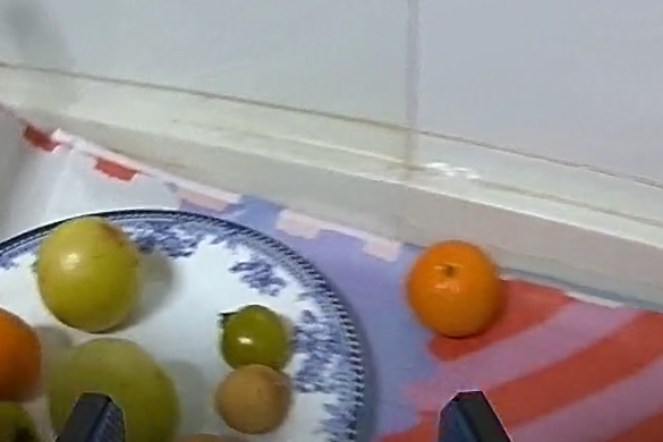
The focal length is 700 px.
Does the mandarin at (451, 290) have a width larger than 0.06 m?
Answer:
No
